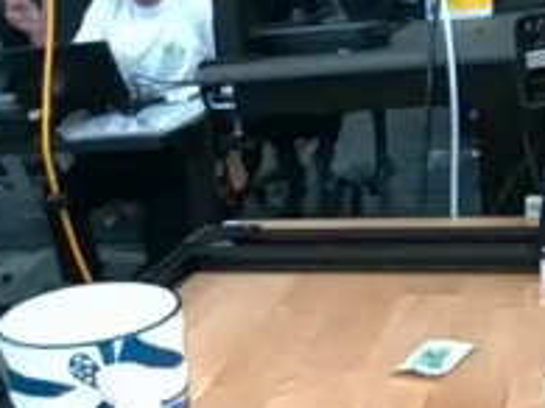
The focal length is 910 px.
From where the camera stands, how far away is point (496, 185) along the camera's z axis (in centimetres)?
105.3

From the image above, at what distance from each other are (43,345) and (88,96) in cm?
205.5

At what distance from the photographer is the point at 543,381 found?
531 millimetres

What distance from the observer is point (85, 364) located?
1.209 ft

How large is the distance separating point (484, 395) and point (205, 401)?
0.551ft

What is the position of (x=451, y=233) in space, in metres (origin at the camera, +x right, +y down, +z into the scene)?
(0.157, 0.027, 0.798)

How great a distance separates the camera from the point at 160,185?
7.354 feet

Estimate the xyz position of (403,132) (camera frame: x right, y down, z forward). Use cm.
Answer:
(18.0, -9.4, 126.5)

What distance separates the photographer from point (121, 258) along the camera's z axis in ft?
8.942

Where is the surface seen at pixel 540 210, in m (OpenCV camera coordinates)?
(0.226, 0.007, 0.767)

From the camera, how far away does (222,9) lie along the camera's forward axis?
3.876 ft

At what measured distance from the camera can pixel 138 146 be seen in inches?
81.37

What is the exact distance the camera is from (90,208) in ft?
7.321

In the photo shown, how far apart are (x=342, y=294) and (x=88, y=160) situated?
162.2 cm

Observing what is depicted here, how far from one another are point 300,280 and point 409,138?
0.554 m

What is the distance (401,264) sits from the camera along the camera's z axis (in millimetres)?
760
